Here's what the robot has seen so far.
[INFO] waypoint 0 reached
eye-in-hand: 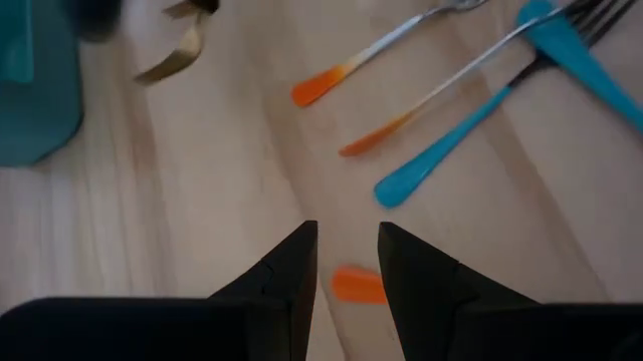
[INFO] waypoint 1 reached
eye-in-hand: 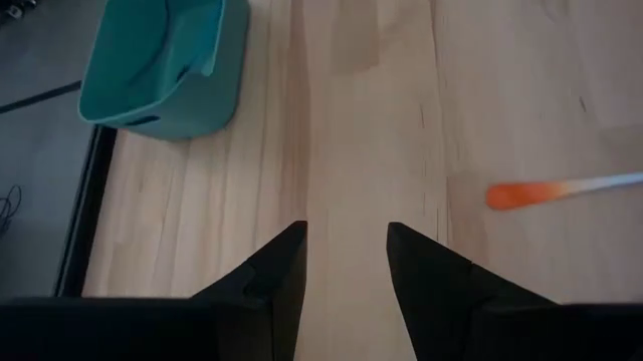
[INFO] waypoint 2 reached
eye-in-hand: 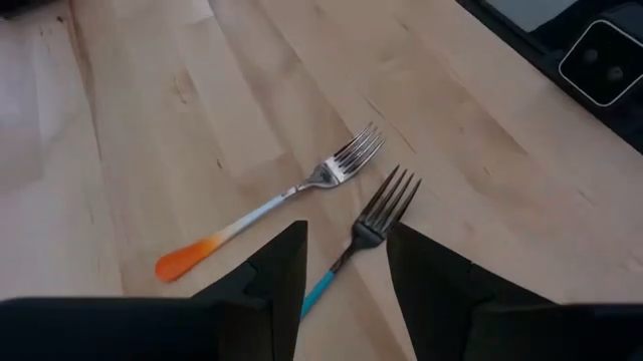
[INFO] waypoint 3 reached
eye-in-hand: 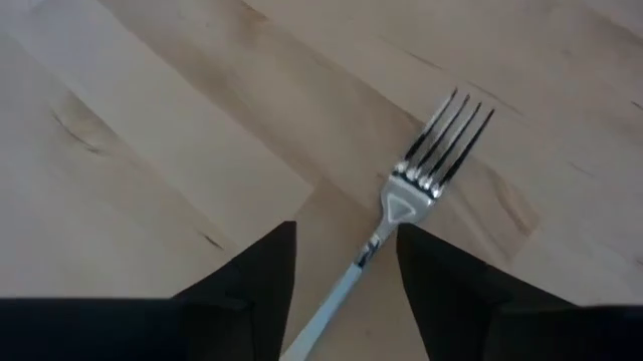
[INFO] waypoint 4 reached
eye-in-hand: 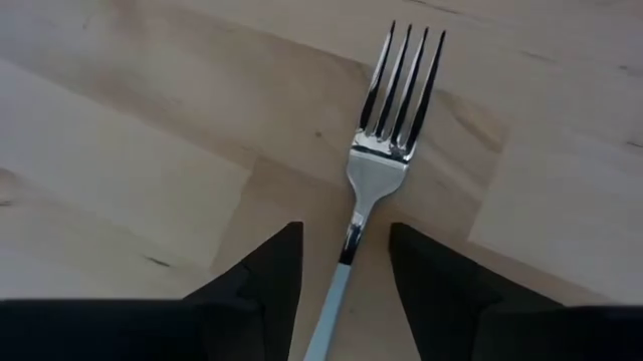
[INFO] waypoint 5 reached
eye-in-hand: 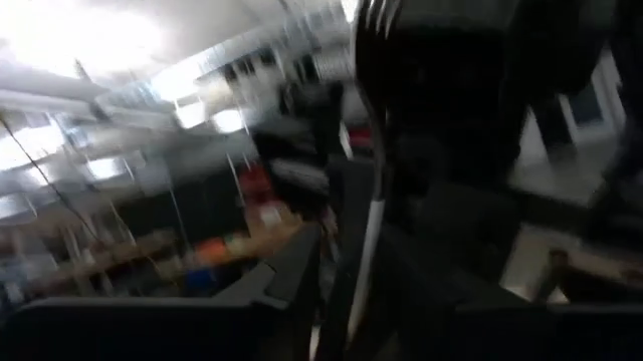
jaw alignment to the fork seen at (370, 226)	0.6 centimeters right and 0.4 centimeters up
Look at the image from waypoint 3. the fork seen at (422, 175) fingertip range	4.4 centimeters
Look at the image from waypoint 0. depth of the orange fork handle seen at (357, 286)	19.7 centimeters
